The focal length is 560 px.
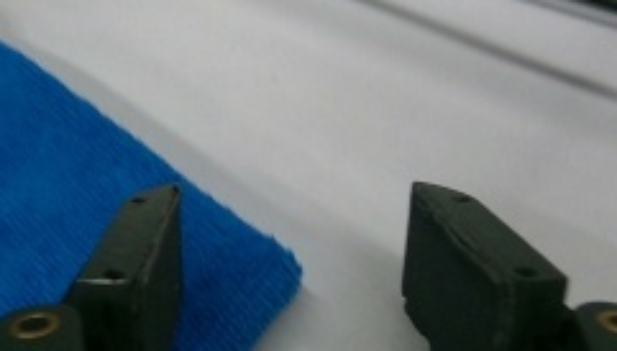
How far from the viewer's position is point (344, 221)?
0.432ft

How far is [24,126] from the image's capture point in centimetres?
14.5

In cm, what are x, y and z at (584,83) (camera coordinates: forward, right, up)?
(14.4, 6.7, 2.2)

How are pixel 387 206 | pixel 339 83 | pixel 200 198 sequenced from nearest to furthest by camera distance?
pixel 200 198 → pixel 387 206 → pixel 339 83

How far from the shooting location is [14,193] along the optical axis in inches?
5.41

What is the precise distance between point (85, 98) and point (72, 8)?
0.042 m

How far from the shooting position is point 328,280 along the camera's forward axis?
12.5 cm

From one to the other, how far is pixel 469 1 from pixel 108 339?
138 mm

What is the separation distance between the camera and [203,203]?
0.354ft

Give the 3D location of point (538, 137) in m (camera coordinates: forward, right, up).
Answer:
(0.138, 0.054, 0.009)

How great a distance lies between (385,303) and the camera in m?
0.121

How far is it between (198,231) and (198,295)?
0.042 feet

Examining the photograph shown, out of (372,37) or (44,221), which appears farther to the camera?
(372,37)

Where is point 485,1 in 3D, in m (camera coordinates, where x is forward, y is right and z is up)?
(0.162, 0.049, 0.048)

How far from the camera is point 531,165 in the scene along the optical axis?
13.4cm

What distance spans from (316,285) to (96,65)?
9.9 cm

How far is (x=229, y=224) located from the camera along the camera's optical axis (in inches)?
4.09

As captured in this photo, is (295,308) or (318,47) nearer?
(295,308)

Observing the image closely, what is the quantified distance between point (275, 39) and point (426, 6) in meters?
0.044

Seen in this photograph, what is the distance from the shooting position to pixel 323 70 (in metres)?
0.155

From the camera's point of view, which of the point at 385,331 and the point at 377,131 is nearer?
the point at 385,331

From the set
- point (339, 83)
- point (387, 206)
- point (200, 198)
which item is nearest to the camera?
point (200, 198)

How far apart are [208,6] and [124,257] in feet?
0.397
